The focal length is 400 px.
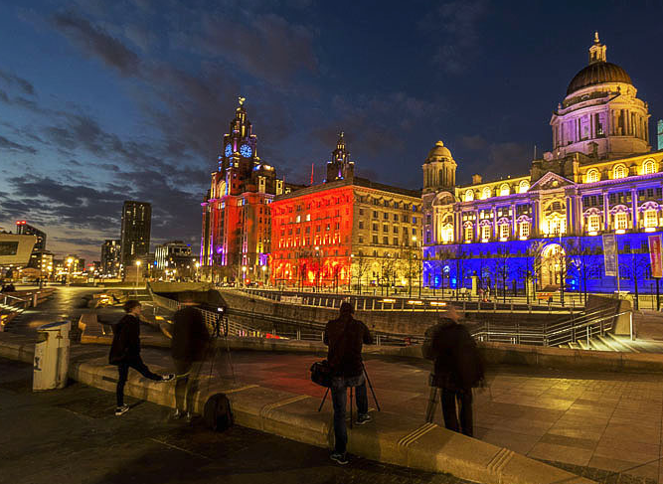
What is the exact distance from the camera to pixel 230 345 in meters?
14.7

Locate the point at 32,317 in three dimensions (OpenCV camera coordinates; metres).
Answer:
(-18.21, 4.81, 26.40)

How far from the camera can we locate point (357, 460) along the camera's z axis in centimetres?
461

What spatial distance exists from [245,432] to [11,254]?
284 feet

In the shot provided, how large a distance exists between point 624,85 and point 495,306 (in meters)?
63.2

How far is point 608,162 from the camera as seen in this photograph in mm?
62584

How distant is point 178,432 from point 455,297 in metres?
46.4

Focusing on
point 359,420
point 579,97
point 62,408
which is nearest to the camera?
point 359,420

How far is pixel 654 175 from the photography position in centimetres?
5568

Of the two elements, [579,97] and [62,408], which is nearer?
[62,408]

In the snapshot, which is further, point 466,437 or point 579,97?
point 579,97

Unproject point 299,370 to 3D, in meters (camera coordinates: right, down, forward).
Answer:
(-0.77, 3.49, 10.78)

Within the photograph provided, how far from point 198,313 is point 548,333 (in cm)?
1459

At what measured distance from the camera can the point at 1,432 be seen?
566 centimetres

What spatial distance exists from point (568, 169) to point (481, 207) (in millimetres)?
16019

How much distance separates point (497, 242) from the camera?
71.6 metres

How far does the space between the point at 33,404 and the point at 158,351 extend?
750 centimetres

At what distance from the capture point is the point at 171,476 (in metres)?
4.24

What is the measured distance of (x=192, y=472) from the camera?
4352 mm

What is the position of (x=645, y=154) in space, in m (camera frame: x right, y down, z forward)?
(48.86, -13.33, 59.20)

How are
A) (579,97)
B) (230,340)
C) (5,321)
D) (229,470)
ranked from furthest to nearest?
1. (579,97)
2. (5,321)
3. (230,340)
4. (229,470)

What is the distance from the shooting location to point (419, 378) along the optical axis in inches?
378

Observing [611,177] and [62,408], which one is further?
[611,177]
